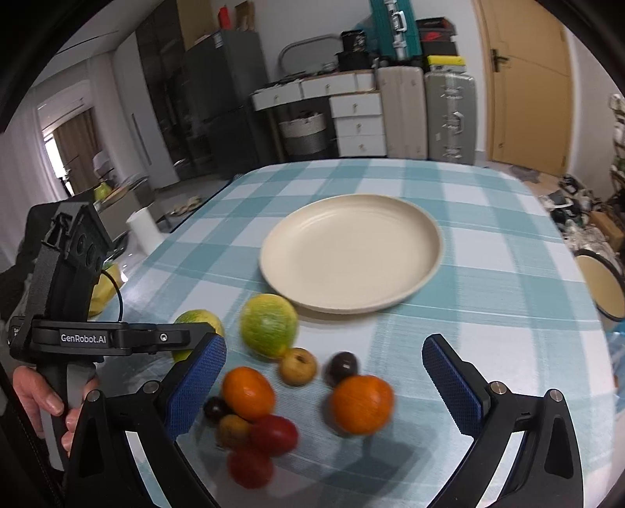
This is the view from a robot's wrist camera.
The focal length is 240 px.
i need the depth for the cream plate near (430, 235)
10.2 in, roughly.
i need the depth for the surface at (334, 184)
17.4 in, roughly.
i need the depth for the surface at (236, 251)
13.1 in, roughly.
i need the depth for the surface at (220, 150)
76.6 in, roughly.
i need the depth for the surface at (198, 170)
94.2 in, roughly.
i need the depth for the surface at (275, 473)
4.9 in, roughly.
